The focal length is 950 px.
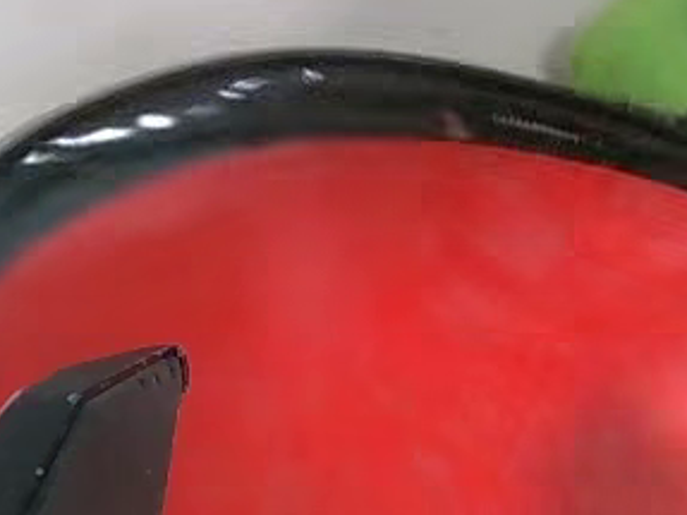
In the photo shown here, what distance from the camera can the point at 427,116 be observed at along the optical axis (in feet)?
0.648

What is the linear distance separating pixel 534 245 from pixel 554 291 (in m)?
0.012

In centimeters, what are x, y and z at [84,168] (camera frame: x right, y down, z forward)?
(-4.9, -1.7, 18.6)

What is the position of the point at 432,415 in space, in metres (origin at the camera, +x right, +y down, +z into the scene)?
(0.014, 0.024, 0.143)

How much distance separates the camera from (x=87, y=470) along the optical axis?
7.5 cm

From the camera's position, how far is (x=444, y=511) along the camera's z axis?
5.17 inches

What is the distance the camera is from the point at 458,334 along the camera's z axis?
0.513 ft

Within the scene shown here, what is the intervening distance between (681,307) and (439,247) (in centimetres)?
4.4

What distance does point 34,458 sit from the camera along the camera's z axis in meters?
0.071

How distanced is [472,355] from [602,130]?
0.067 meters

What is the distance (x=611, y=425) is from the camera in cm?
14.2

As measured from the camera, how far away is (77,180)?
7.18 inches

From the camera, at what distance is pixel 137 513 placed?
0.284 feet

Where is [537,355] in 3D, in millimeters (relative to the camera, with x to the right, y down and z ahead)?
(32, 16, 154)

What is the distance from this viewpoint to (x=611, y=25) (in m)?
0.229
